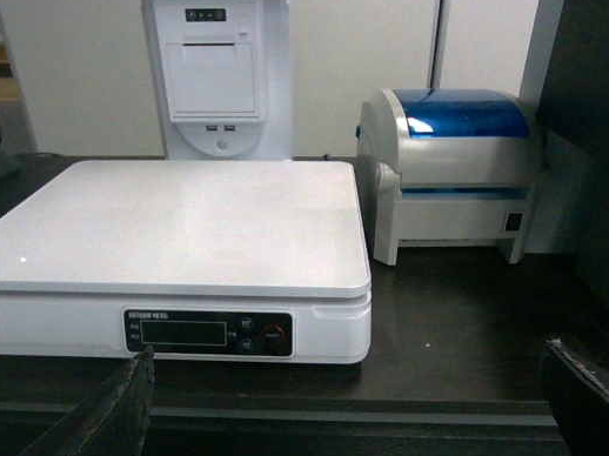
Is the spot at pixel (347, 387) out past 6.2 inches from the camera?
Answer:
yep
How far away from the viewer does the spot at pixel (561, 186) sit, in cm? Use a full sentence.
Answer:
From where the picture was taken, the spot at pixel (561, 186) is about 51.6 centimetres away.
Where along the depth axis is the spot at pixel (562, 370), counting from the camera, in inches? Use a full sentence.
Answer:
In this image, the depth of the spot at pixel (562, 370) is roughly 3.6 inches.
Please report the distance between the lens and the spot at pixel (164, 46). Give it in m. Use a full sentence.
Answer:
Looking through the camera, the spot at pixel (164, 46) is about 0.586 metres away.
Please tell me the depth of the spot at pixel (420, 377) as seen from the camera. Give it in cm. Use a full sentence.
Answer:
Seen from the camera, the spot at pixel (420, 377) lies at a depth of 39.1 centimetres.
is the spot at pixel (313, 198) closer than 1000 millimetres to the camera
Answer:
yep
